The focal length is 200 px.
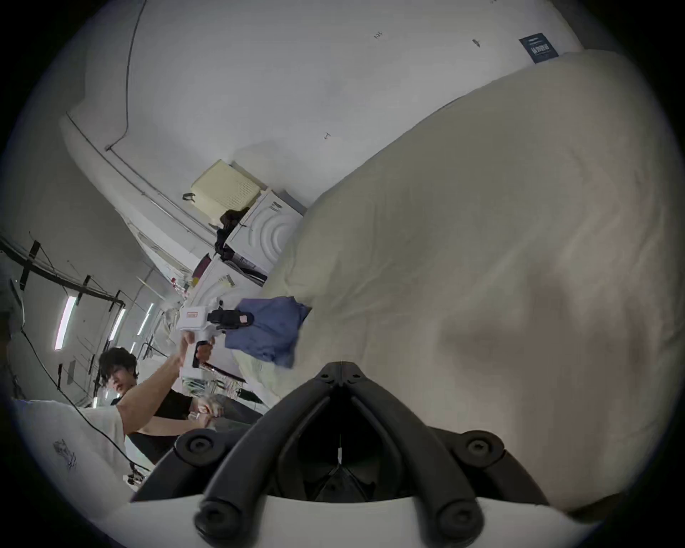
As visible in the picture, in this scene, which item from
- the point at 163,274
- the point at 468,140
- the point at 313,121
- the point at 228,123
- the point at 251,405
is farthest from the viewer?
the point at 163,274

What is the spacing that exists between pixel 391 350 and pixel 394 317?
44mm

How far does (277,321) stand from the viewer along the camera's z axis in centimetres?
43.4

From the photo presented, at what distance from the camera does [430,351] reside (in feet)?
0.613

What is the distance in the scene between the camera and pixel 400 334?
22.9 centimetres

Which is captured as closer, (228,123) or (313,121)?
(313,121)

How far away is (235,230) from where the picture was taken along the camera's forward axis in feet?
3.800

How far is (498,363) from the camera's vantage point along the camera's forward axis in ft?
0.426

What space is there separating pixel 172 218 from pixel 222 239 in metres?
1.149

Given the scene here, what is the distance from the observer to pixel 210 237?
5.944 ft

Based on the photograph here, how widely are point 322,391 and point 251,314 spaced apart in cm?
44.0

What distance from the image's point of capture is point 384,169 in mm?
665

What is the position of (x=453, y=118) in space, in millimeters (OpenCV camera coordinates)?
(373, -525, 484)

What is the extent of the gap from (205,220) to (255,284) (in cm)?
123.4

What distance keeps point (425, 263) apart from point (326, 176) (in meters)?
1.245

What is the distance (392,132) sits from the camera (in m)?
0.900

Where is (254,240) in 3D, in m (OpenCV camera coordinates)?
(-0.573, -0.221, 1.229)

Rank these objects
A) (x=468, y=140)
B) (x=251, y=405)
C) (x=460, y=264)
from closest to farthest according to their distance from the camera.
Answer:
(x=460, y=264) < (x=468, y=140) < (x=251, y=405)

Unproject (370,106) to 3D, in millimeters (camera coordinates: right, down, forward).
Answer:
(142, -870, 809)

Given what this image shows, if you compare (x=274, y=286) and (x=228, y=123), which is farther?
(x=228, y=123)

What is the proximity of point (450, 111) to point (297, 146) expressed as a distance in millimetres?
947

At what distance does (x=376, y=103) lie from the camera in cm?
78.7

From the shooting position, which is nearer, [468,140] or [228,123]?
[468,140]
